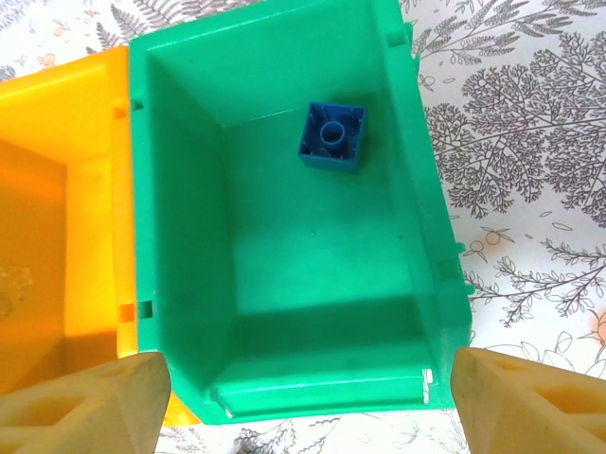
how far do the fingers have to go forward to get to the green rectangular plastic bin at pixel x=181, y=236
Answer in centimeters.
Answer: Roughly 8 cm ahead of the tips.
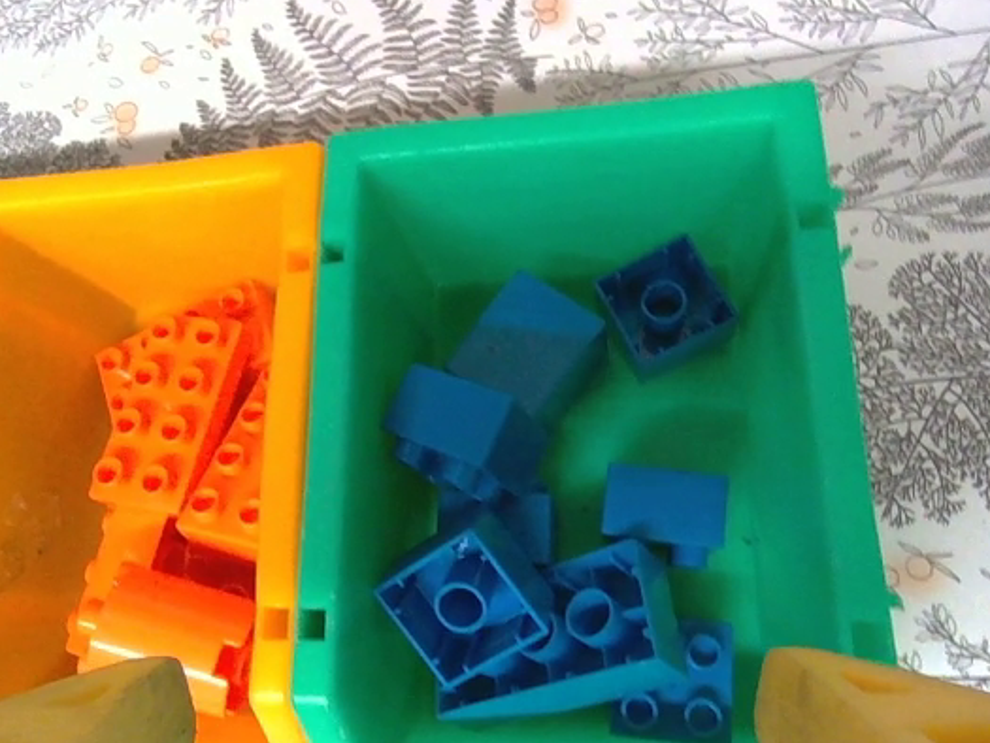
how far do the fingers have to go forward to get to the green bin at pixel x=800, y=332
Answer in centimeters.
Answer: Roughly 8 cm ahead of the tips.
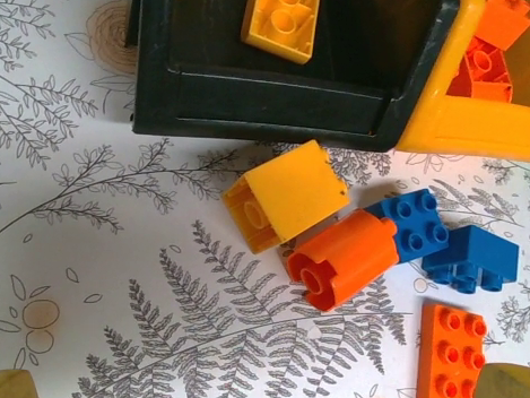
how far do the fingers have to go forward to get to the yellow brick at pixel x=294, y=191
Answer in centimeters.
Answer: Roughly 10 cm ahead of the tips.
